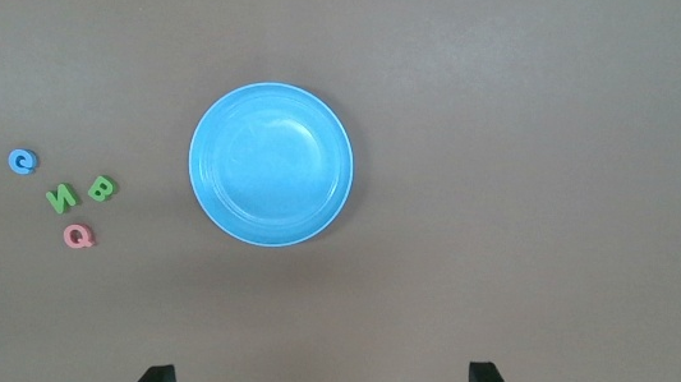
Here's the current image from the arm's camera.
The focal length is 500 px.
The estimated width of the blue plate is 8 inches.
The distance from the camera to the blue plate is 24 inches.
